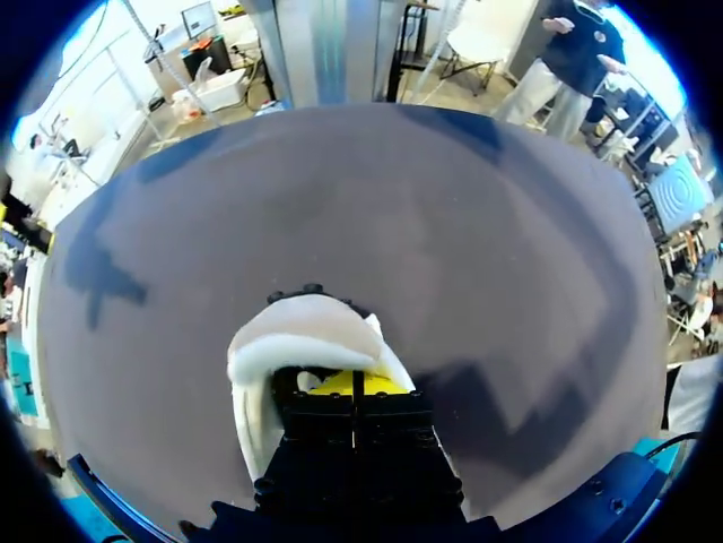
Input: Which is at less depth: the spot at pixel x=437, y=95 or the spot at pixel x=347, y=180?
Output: Of the spot at pixel x=347, y=180 and the spot at pixel x=437, y=95, the one nearer the lens is the spot at pixel x=347, y=180.
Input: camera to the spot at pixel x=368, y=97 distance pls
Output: The spot at pixel x=368, y=97 sits 54.2 cm from the camera.
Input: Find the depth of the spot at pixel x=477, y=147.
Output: The estimated depth of the spot at pixel x=477, y=147 from the camera is 24.2 cm.
